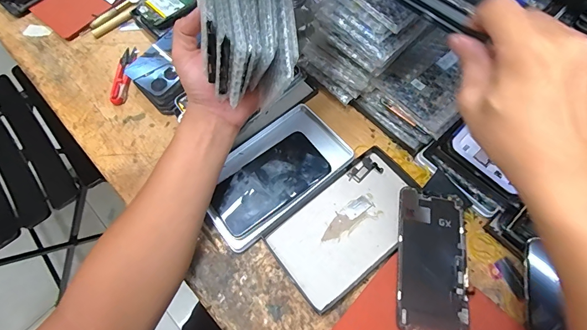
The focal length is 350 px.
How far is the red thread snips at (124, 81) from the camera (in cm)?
51.6
